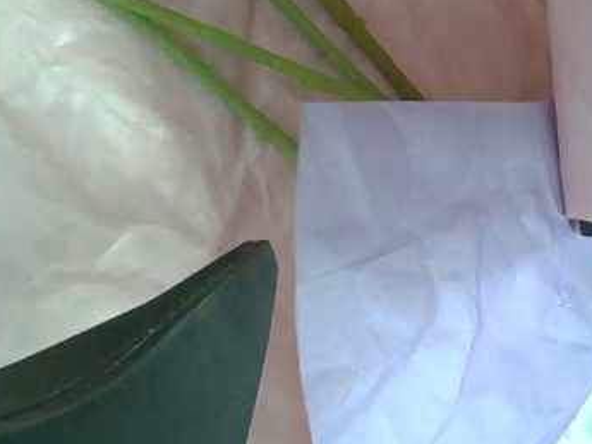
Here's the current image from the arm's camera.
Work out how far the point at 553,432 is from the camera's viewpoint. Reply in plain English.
The point at 553,432 appears at a camera distance of 27.7 centimeters.
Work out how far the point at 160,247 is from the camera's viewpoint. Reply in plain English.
The point at 160,247 appears at a camera distance of 23.5 centimeters.
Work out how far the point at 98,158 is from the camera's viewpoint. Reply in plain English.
The point at 98,158 appears at a camera distance of 22.8 centimeters.
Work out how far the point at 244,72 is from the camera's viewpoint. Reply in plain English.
The point at 244,72 appears at a camera distance of 23.8 centimeters.
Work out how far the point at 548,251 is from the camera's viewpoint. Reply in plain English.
The point at 548,251 appears at a camera distance of 26.9 centimeters.
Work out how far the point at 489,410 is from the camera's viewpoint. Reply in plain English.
The point at 489,410 appears at a camera distance of 26.2 centimeters.
